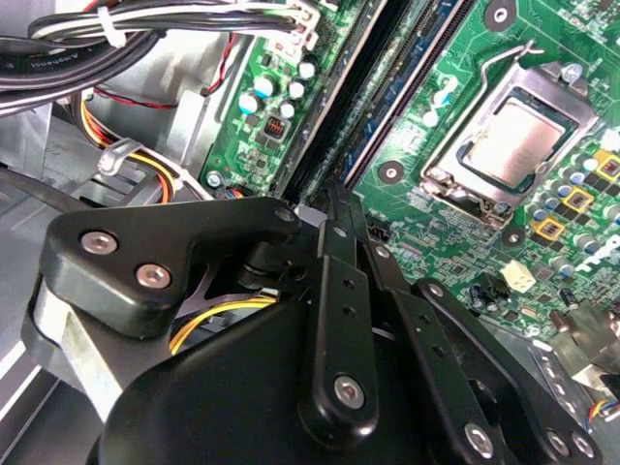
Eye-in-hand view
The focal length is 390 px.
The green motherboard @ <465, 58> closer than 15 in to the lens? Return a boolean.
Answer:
True
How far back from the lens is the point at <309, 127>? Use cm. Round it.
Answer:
16
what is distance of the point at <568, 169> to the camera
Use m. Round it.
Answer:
0.17
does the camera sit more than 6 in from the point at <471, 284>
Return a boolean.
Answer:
True
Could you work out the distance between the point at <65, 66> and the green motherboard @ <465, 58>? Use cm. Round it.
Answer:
14
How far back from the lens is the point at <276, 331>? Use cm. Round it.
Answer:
8
